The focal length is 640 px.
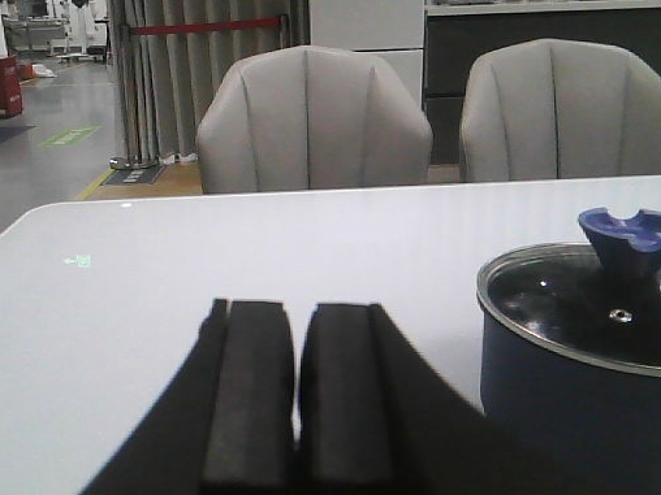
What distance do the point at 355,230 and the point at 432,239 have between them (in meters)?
0.093

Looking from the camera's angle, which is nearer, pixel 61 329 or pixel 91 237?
pixel 61 329

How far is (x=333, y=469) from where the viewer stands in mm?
81

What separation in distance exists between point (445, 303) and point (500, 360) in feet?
0.672

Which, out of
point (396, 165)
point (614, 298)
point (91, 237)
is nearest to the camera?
point (614, 298)

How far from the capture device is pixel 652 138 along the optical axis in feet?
4.336

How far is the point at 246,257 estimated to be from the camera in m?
0.698

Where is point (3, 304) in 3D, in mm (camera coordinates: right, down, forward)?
(-308, 54, 599)

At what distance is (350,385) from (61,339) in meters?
0.505

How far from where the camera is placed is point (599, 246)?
0.378 meters

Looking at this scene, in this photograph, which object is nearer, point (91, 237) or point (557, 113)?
point (91, 237)

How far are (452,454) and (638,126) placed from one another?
4.695ft

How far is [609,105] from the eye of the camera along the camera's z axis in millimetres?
1358

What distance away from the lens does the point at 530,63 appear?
53.93 inches

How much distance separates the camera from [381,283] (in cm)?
63.4

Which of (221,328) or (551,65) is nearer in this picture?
(221,328)

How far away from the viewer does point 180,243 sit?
0.739 metres

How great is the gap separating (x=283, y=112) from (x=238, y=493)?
1.326m

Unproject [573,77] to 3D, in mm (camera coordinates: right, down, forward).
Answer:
(520, -366, 1373)

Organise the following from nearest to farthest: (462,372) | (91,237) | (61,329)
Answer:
(462,372), (61,329), (91,237)

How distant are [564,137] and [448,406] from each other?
1.415 m

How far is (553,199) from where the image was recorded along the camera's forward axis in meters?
0.864

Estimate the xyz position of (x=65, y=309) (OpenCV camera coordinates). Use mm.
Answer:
(-245, 57, 591)
